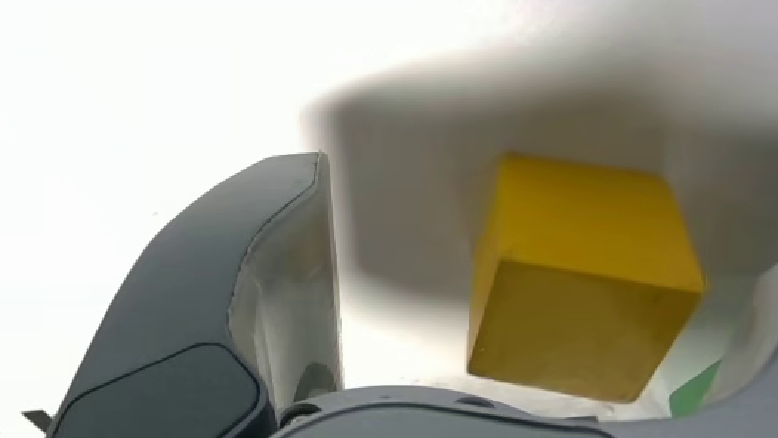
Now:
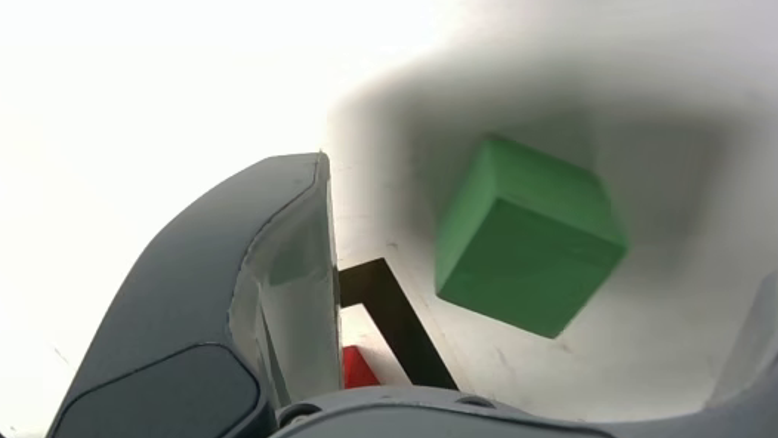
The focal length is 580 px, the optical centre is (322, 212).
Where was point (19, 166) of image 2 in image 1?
hidden
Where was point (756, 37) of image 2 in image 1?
out of view
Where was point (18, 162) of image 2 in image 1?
hidden
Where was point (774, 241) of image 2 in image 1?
out of view
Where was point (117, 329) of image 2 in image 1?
on the gripper
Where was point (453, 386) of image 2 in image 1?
out of view
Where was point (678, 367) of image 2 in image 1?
out of view
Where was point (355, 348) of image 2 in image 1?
out of view
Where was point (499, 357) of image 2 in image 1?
out of view
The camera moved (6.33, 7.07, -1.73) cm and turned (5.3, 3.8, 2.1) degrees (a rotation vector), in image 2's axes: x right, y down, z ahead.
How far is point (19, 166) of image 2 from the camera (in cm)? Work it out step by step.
In image 1: hidden, so can't triangulate
Estimated depth ≈ 22.4 cm
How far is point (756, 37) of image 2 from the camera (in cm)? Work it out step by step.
In image 1: out of view, so can't triangulate
Estimated depth ≈ 15.7 cm
